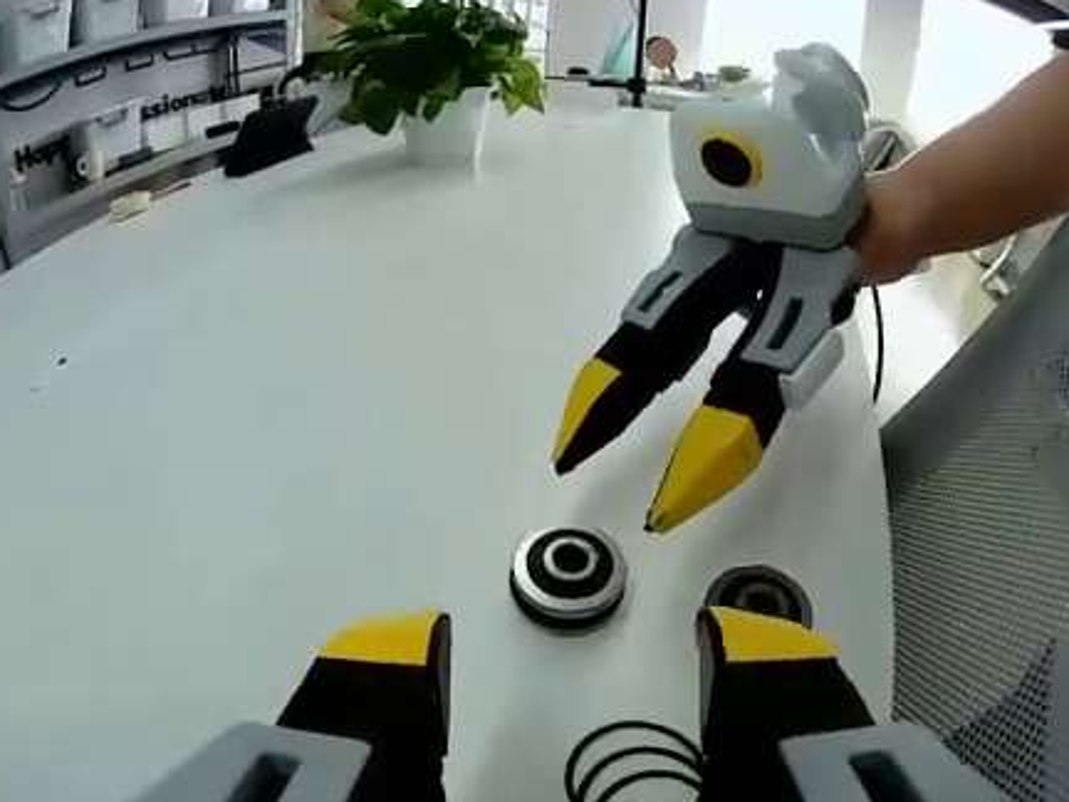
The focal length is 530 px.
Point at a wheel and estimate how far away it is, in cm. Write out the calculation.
Pixel: (565, 575)
Opposite edges: (510, 579), (627, 579)
Apparent size = 627 - 510 = 117 px
True size ≈ 4.1 cm
Distance from the camera = focal length · true size / apparent size = 530 · 4.1 / 117 = 18.6 cm
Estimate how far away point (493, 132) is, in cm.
110.0
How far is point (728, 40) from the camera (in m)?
3.98
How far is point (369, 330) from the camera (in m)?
0.34
